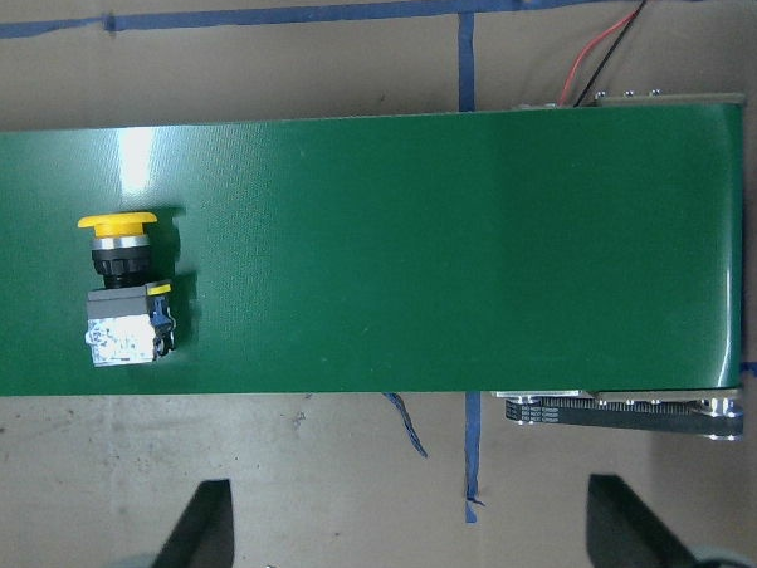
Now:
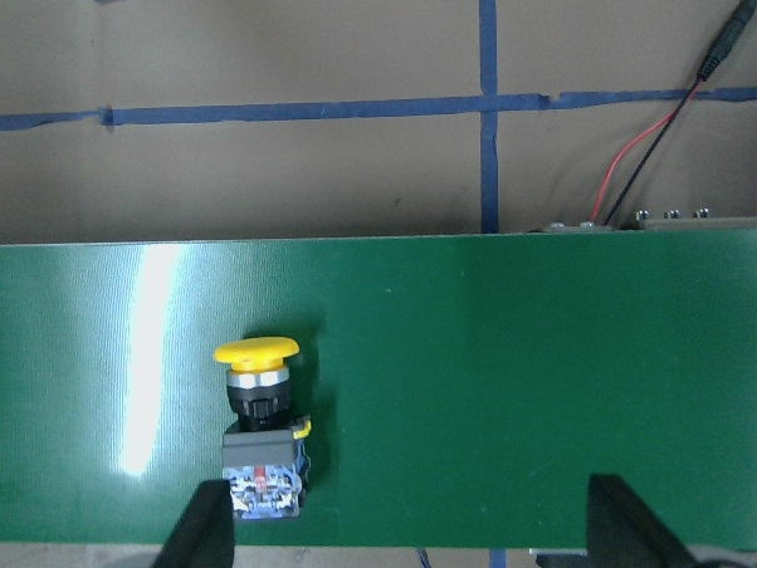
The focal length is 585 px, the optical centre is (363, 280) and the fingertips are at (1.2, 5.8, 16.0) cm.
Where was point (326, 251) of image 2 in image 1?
[299, 132]
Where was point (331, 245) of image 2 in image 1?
[304, 126]
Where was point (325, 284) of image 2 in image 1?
[299, 162]
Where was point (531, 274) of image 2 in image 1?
[497, 148]
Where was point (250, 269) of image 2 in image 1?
[226, 150]
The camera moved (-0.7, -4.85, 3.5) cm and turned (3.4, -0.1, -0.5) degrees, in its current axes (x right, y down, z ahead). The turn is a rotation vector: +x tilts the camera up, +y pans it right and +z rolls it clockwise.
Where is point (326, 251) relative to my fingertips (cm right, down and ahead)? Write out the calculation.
In image 1: (299, 132)
Lens distortion: small
Corrected for the turn = (299, 132) rotated by (-3.4, 0.1, 0.5) degrees = (302, 168)
Shift in y = 168 - 251 = -83 px
Pixels from centre = 168 - 280 = -112 px
Depth = (focal length * move down - pixels from centre * move ahead) / shift = (585 * (-4.85) - (-112) * 3.5) / (-83) = (-2837.25 - (-392)) / (-83) = -2445.25 / (-83) = 29.5 cm
Right of the camera = (x - centre x) * depth / focal length = (326 - 363) * 29.5 / 585 = -1.9 cm
Down from the camera = (y - centre y) * depth / focal length = (251 - 280) * 29.5 / 585 = -1.5 cm
Offset = (right, down, depth) - fingertips = (-1.9, -1.5, 29.5) - (1.2, 5.8, 16.0) = (-3.1, -7.3, 13.5) cm
Between the fingers? no
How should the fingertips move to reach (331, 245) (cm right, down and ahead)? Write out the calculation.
In image 1: (304, 126)
Lens distortion: small
Corrected for the turn = (304, 126) rotated by (-3.4, 0.1, 0.5) degrees = (307, 162)
Shift in y = 162 - 245 = -83 px
Pixels from centre = 162 - 280 = -118 px
Depth = (focal length * move down - pixels from centre * move ahead) / shift = (585 * (-4.85) - (-118) * 3.5) / (-83) = (-2837.25 - (-413)) / (-83) = -2424.25 / (-83) = 29.2 cm
Right of the camera = (x - centre x) * depth / focal length = (331 - 363) * 29.2 / 585 = -1.6 cm
Down from the camera = (y - centre y) * depth / focal length = (245 - 280) * 29.2 / 585 = -1.7 cm
Offset = (right, down, depth) - fingertips = (-1.6, -1.7, 29.2) - (1.2, 5.8, 16.0) = (-2.8, -7.5, 13.2) cm
Between the fingers? no
